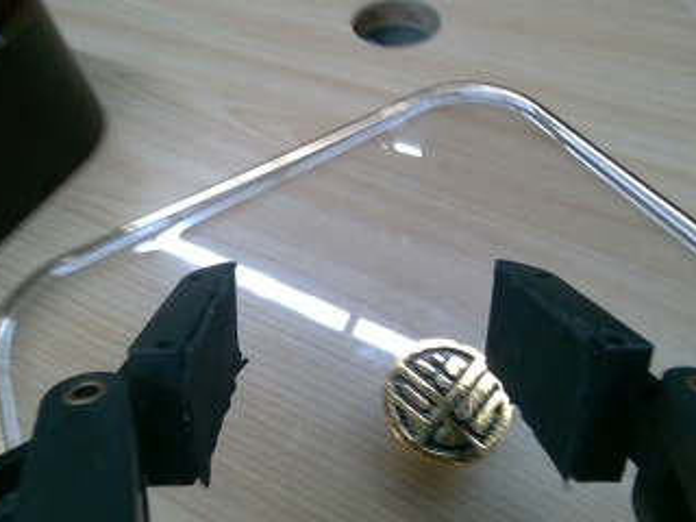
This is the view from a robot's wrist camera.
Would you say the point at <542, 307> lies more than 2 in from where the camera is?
yes
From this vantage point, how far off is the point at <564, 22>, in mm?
The camera is 266 mm from the point at <564, 22>.
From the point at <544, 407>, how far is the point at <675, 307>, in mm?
Roughly 122 mm in a straight line.
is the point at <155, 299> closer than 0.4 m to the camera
yes
